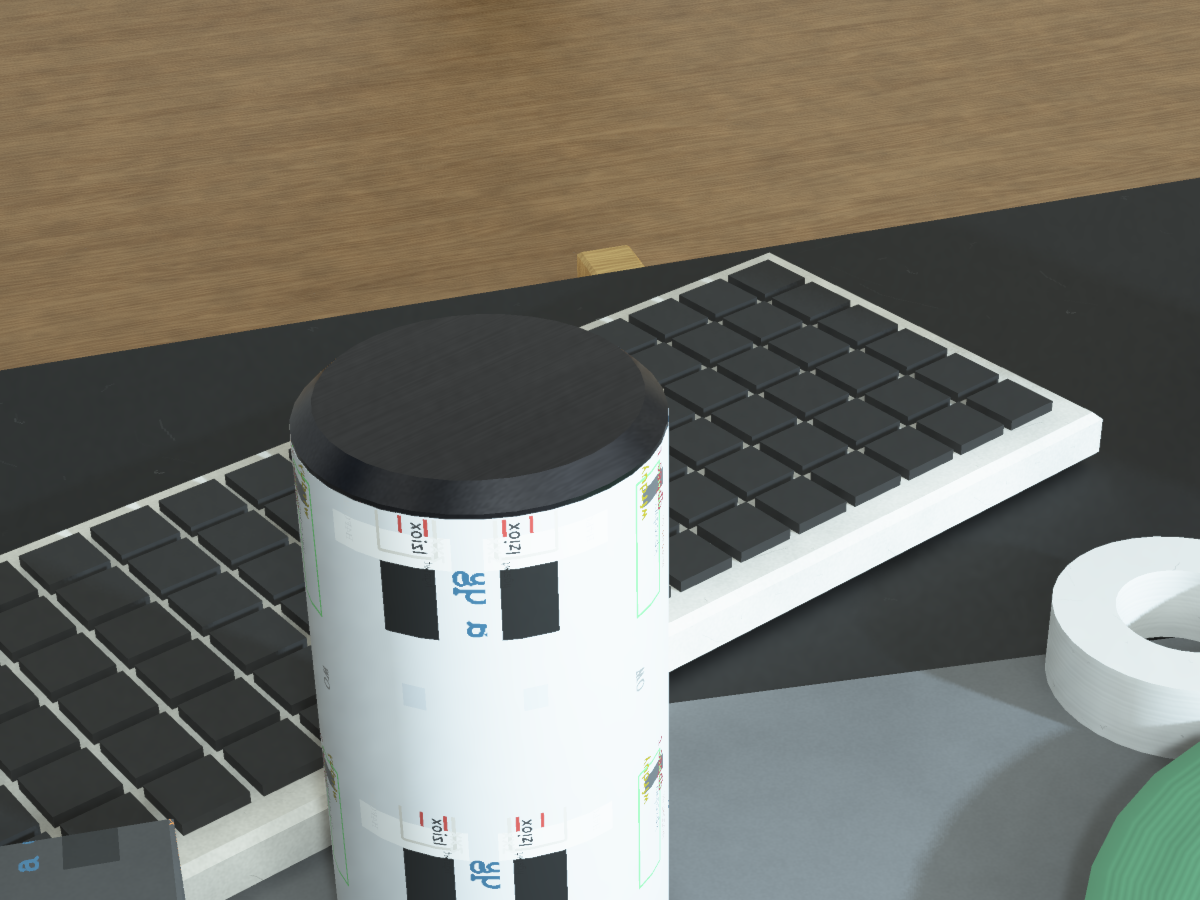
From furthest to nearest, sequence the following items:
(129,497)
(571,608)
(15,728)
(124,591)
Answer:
1. (129,497)
2. (124,591)
3. (15,728)
4. (571,608)

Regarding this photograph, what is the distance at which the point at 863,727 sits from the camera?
1.637ft

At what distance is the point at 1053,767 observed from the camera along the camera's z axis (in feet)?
1.59

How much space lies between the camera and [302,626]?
510mm

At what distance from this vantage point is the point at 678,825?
1.547 ft

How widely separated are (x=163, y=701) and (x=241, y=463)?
0.10m

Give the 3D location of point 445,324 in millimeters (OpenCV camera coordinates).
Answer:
(-28, -23, 407)

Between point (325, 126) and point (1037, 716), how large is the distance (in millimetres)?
2716

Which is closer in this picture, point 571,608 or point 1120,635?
point 571,608

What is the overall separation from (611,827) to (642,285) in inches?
12.17

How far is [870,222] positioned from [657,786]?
2.46m

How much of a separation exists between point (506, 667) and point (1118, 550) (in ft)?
0.67

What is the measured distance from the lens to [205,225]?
2.85 m

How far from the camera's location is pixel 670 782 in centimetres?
48.4

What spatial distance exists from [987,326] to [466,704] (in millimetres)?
325

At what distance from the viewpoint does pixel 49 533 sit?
57.4cm

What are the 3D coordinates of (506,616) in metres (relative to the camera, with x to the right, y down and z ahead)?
(-0.016, 0.028, 0.370)

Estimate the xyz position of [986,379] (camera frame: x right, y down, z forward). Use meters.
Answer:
(0.104, -0.019, 0.599)

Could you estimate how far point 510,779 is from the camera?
0.39 metres

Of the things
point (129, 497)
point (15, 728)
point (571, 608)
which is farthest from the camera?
point (129, 497)

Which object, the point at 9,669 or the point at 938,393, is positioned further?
the point at 938,393

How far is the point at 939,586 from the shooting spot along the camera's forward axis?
1.797 ft
